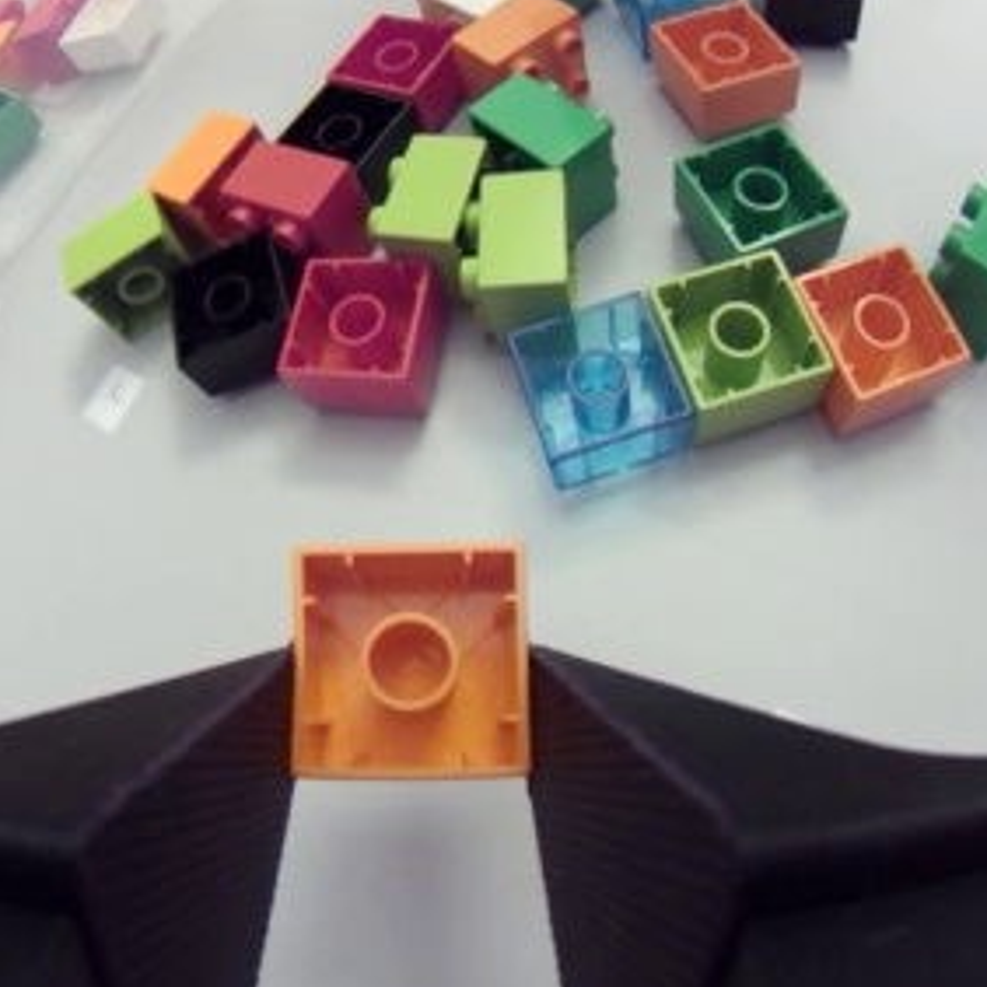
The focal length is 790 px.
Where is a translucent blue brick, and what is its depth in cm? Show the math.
Location: (600, 379)
Opposite edges: (578, 312), (630, 468)
Apparent size = sqrt((630 - 578)**2 + (468 - 312)**2) = 164 px
True size ~ 3.6 cm
Depth = focal length * true size / apparent size = 790 * 3.6 / 164 = 17.3 cm
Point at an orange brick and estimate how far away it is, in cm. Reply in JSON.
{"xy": [407, 607], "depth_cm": 11.0}
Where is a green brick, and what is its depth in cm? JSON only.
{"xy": [747, 351], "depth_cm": 16.4}
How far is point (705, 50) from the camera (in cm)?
18.5
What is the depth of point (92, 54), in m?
0.243
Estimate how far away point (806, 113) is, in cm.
19.5
